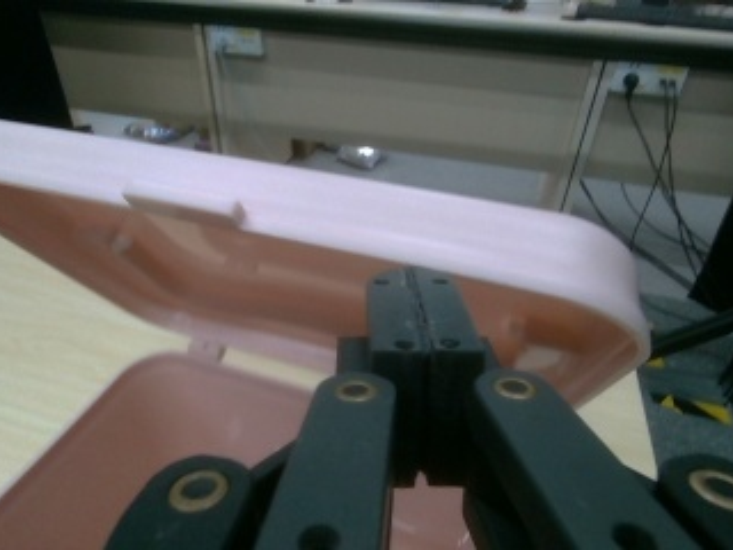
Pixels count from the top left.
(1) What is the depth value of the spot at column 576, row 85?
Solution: 4.5 ft
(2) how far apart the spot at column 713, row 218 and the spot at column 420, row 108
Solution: 3.1 ft
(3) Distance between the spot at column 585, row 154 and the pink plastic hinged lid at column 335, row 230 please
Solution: 5.0 ft
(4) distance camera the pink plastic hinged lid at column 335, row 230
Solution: 0.4 ft
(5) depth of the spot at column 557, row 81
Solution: 4.5 ft
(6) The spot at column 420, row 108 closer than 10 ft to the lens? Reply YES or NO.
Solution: YES
